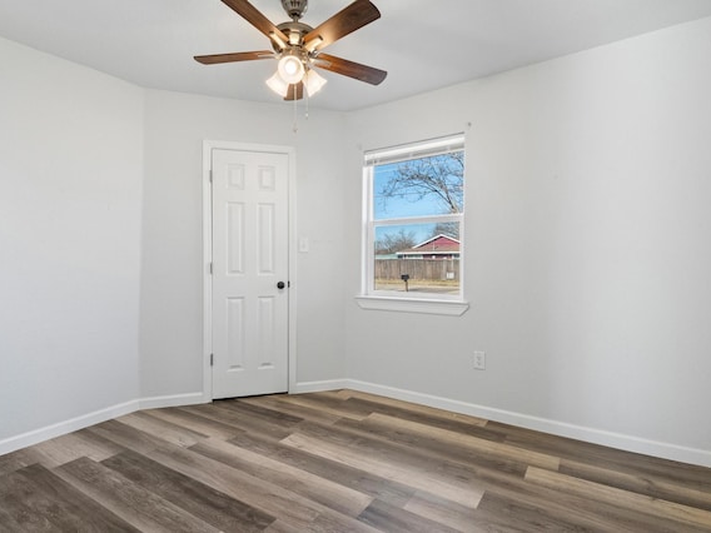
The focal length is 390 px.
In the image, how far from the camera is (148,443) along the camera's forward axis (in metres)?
2.39

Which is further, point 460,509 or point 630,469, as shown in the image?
point 630,469

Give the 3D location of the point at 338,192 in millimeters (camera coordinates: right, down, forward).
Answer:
(-151, -655, 3464)

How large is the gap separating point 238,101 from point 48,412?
8.47 ft

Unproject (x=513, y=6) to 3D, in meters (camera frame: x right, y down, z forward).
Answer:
(0.81, -1.33, 2.03)

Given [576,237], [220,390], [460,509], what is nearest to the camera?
[460,509]

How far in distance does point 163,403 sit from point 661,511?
10.2ft

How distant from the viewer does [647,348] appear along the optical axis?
2.30 metres

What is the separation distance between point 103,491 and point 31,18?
98.1 inches

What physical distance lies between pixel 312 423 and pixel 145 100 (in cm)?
270

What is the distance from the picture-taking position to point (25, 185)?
2363mm

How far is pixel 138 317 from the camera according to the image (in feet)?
9.75

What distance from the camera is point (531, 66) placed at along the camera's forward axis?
2.64 m

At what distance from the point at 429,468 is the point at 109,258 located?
8.36ft

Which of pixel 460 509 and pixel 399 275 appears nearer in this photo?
pixel 460 509

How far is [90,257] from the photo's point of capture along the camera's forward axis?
2.69 m

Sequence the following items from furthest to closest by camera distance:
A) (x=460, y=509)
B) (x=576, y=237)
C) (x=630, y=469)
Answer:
(x=576, y=237)
(x=630, y=469)
(x=460, y=509)

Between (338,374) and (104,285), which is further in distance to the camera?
(338,374)

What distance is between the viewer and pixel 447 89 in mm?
2977

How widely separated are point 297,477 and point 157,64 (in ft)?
8.89

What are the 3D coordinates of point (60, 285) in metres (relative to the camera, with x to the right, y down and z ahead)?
(-1.93, 0.13, 2.54)

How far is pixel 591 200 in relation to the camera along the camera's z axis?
2.46m

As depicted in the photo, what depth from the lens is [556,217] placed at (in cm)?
258
